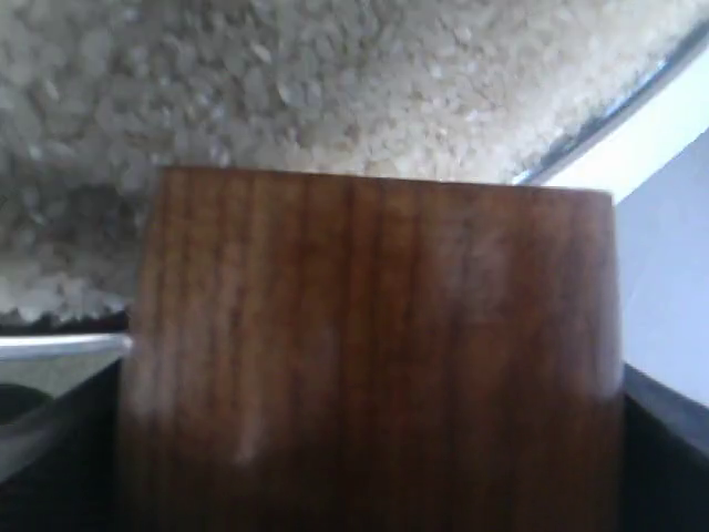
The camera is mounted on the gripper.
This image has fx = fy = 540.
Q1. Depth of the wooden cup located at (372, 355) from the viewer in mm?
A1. Estimated at 69 millimetres.

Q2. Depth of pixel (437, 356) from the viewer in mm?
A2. Estimated at 69 millimetres.

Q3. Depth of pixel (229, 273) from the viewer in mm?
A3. Estimated at 71 millimetres.

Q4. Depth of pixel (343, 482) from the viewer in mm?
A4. Estimated at 69 millimetres.

